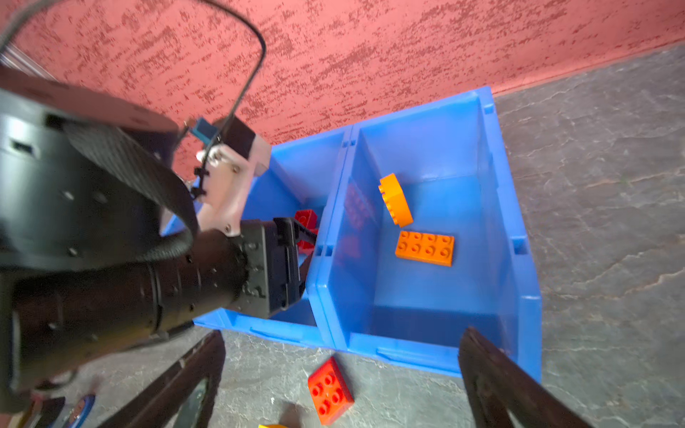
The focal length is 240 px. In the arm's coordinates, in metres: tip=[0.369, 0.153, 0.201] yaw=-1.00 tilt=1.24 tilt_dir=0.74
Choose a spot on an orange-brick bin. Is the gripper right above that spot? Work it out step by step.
Orange-brick bin: at (500, 222)
Spot straight below the gripper: (426, 396)
Offset right in the picture ≈ 0.095 m
Offset up in the picture ≈ 0.087 m
Picture right, in the arm's axes = (cos(yaw), sin(yaw)) = (cos(-1.00), sin(-1.00)) = (0.540, -0.841)
Picture up, in the arm's axes = (-sin(yaw), cos(yaw)) = (0.841, 0.540)
Move = offset right × picture right + offset up × picture up = 0.095 × (0.540, -0.841) + 0.087 × (0.841, 0.540) = (0.124, -0.033) m
New position = tip + move = (0.369, 0.153) + (0.124, -0.033) = (0.493, 0.120) m
Length of the move = √(0.124² + (-0.033)²) = 0.128 m
Lined up (within 0.02 m)? 0.128 ≥ 0.02, so no
